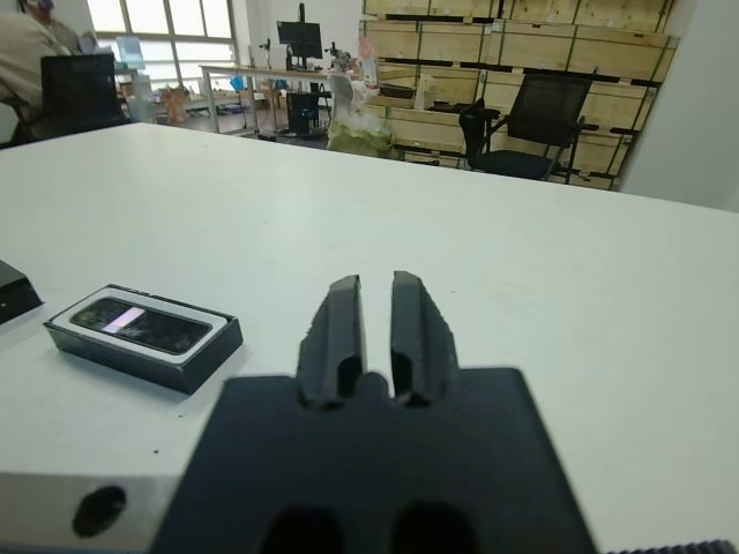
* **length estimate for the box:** 11.0 cm
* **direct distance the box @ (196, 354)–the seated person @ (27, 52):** 246.3 cm
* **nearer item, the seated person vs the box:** the box
